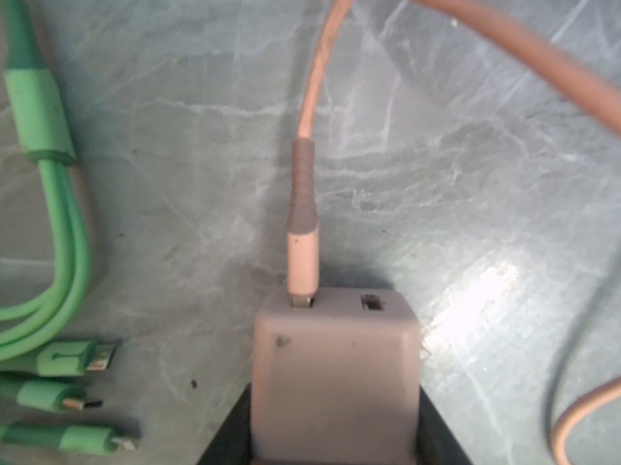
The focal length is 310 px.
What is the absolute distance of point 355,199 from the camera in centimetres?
9.1

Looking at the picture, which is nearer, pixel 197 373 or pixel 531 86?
pixel 531 86

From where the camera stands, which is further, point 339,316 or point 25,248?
point 25,248

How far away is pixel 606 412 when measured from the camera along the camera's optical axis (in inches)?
3.64

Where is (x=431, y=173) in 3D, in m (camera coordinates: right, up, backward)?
(0.036, 0.016, -0.088)

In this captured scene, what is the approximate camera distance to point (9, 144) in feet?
0.32

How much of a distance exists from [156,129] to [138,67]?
1.7 centimetres

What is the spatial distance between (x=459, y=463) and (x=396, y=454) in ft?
0.05

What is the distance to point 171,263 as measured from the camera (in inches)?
3.90

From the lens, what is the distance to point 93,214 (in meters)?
0.10

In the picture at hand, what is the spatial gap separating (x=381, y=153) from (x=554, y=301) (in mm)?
68

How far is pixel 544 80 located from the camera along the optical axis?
0.08 m

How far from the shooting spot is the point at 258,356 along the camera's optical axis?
0.242 feet

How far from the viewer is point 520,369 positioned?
0.09 m

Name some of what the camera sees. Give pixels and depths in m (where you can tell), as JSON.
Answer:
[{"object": "plug", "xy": [335, 382], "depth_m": 0.072}, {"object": "pink cable", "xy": [303, 220]}]

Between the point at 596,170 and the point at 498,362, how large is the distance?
61 millimetres

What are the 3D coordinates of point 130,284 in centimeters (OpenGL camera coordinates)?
(-5.6, -1.5, -10.1)
